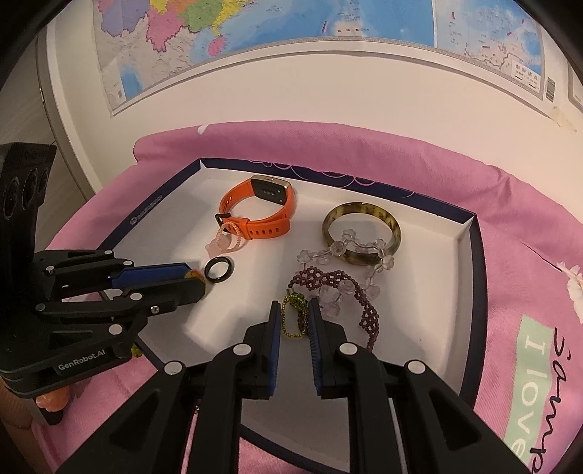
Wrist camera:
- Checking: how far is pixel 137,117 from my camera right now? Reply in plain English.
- 15.1 inches.
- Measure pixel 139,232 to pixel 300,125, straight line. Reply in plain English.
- My estimate is 8.9 inches.
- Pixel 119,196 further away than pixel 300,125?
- Yes.
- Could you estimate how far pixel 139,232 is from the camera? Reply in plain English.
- It's roughly 7.6 inches from the lens.
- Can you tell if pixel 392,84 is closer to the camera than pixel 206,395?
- No.
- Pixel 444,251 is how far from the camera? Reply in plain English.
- Around 5.9 inches.
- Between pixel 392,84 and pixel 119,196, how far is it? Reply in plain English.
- My estimate is 16.9 inches.
